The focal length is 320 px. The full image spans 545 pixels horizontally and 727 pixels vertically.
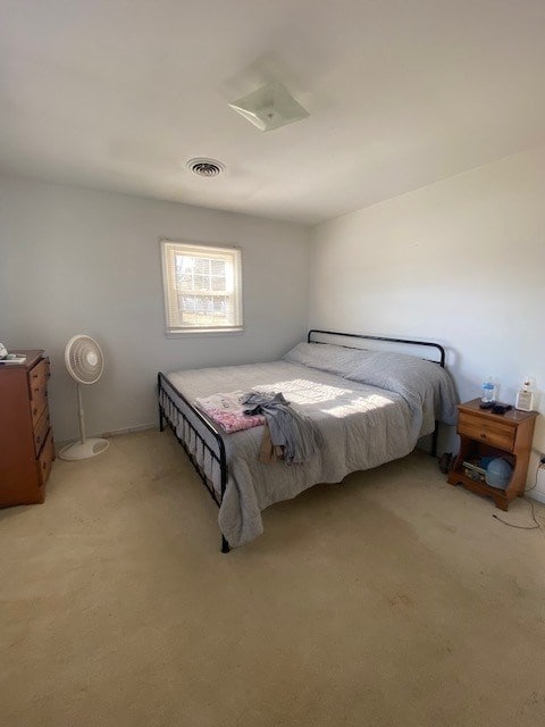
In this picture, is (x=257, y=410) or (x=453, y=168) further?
(x=453, y=168)

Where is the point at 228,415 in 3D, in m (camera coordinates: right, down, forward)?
(-0.28, 0.33, 2.06)

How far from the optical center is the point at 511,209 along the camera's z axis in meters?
2.44

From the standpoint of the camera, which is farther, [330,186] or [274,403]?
[330,186]

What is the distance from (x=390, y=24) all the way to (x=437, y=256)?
198cm

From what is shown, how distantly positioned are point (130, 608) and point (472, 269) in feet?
10.9

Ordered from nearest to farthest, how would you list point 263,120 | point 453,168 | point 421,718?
1. point 421,718
2. point 263,120
3. point 453,168

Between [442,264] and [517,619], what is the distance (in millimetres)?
2590

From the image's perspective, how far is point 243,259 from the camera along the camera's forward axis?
157 inches

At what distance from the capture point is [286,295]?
4.42m

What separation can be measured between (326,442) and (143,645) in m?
1.38

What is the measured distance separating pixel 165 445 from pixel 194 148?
104 inches

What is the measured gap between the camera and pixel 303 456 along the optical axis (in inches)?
77.9

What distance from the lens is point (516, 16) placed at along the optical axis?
1277 mm

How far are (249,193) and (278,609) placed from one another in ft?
11.0

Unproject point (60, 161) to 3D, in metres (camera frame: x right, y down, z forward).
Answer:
(-1.67, -1.59, 2.52)

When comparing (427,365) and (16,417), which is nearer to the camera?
(16,417)

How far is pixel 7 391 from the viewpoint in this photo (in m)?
2.17

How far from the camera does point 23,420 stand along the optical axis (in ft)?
7.30

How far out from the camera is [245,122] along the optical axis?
1993 millimetres

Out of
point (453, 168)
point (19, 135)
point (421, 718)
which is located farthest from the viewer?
point (453, 168)

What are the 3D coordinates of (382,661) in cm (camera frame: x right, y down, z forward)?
(45, 123, 131)

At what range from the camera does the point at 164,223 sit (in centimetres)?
347
